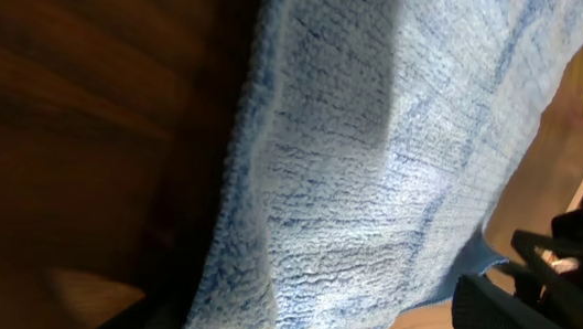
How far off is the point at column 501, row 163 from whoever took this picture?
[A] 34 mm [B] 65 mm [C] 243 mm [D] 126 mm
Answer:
[C]
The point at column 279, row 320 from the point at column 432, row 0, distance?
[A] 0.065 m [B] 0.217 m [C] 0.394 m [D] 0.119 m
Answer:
[D]
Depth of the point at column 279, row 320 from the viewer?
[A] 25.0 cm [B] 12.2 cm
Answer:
[B]
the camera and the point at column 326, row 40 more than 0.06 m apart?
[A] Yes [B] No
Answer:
[A]
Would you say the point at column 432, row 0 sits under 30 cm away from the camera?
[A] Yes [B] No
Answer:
[A]
